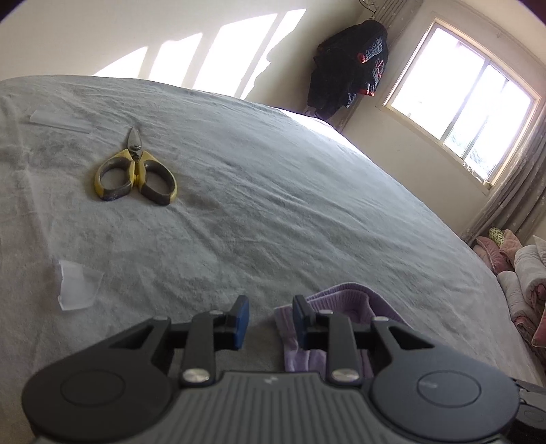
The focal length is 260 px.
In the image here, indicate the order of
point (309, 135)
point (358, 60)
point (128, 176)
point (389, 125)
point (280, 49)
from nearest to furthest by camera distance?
point (128, 176) < point (309, 135) < point (280, 49) < point (358, 60) < point (389, 125)

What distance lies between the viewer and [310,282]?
255 mm

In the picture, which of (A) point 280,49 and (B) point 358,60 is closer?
(A) point 280,49

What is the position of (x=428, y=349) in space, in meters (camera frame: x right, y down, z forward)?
(0.049, 0.034, 0.063)

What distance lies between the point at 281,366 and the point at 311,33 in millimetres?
2358

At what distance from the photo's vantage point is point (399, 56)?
1810 mm

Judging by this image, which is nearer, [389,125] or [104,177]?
[104,177]

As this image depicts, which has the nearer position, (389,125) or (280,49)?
(280,49)

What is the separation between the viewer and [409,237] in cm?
58.8

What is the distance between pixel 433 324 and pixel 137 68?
1487 millimetres

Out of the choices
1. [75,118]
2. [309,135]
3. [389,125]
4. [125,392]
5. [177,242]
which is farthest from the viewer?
[389,125]

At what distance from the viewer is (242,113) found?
27.19 inches

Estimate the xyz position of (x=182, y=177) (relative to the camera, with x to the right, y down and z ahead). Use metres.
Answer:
(-0.109, -0.079, 0.297)

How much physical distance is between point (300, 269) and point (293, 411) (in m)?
0.219

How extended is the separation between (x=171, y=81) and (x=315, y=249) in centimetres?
139.6

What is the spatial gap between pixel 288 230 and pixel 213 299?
0.519 feet

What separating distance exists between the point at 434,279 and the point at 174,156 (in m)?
0.541

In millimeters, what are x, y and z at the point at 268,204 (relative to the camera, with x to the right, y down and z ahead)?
(-3, -49, 343)

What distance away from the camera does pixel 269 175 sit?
42.3 centimetres

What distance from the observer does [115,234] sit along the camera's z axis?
0.595 feet

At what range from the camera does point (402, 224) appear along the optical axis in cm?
63.5

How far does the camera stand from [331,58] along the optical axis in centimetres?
177.0

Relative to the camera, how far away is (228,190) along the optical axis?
318mm
